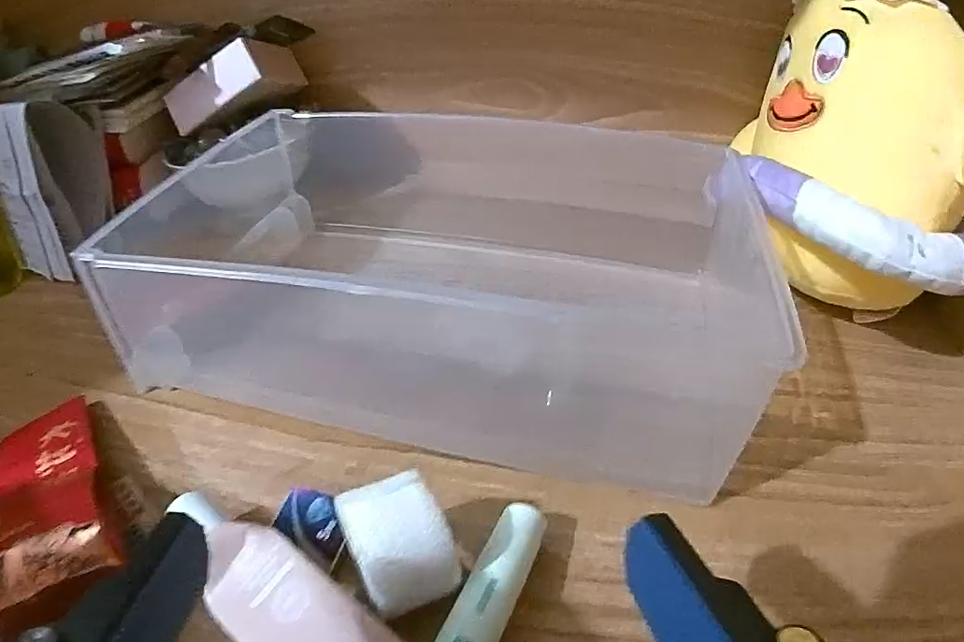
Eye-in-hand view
**If the camera image were flipped horizontally, on which side of the white roll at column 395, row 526 would the yellow plush chick appear, right or left?**
left

**If you listed the objects in the order a Hebrew reader scans a line, which comes first, the white roll or the yellow plush chick?**
the yellow plush chick

**If a loop walks image rows from top to bottom, which of the yellow plush chick or the white roll does it hit first?**
the yellow plush chick

